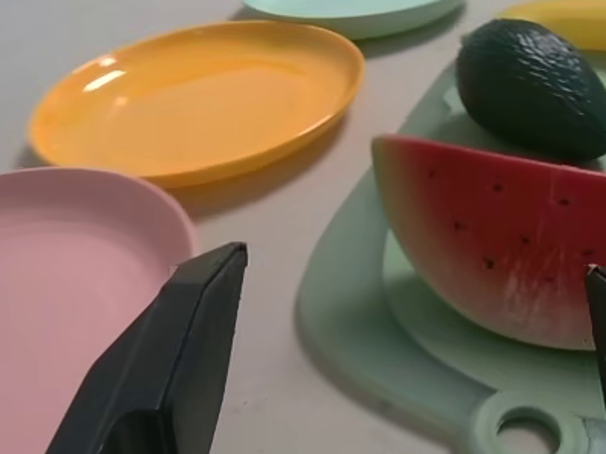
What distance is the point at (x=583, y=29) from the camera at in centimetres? It's roughly 37.1 cm from the lens.
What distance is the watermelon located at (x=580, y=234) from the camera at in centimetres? It's roughly 17.8 cm from the lens.
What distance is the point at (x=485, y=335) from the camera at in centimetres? It's roughly 21.0 cm from the lens.
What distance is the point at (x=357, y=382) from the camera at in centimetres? It's roughly 21.2 cm from the lens.
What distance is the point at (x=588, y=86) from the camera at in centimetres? It's roughly 27.5 cm from the lens.
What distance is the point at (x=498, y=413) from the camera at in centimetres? It's roughly 18.4 cm from the lens.
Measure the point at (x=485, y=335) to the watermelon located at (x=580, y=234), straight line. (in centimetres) They're about 5.2 cm apart.
